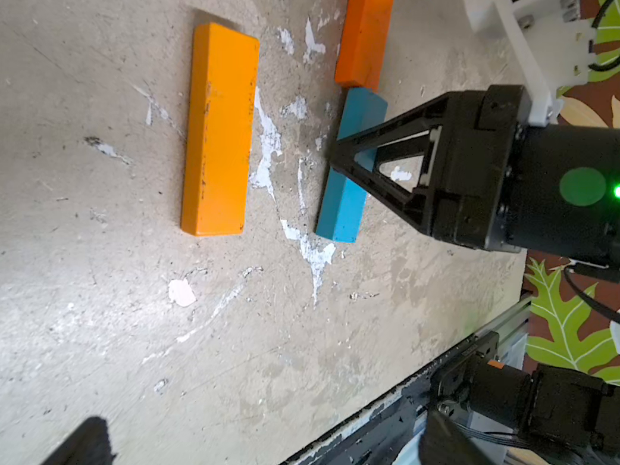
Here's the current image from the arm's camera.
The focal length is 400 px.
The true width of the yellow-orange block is 31 millimetres.
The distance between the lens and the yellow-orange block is 180 millimetres.
